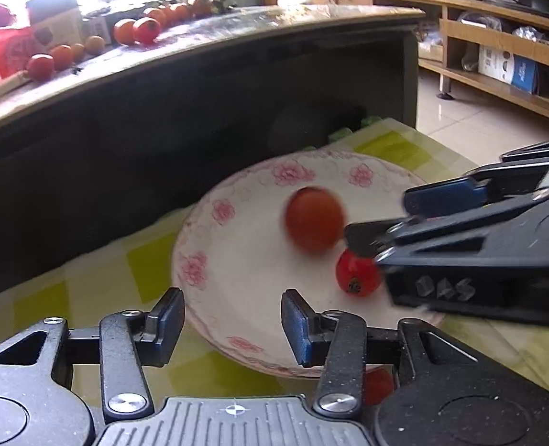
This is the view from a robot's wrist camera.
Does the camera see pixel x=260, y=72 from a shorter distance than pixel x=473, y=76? Yep.
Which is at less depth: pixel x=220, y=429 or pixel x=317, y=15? Pixel x=220, y=429.
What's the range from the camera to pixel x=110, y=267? 25.7 centimetres.
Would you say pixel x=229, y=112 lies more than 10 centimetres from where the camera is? Yep.
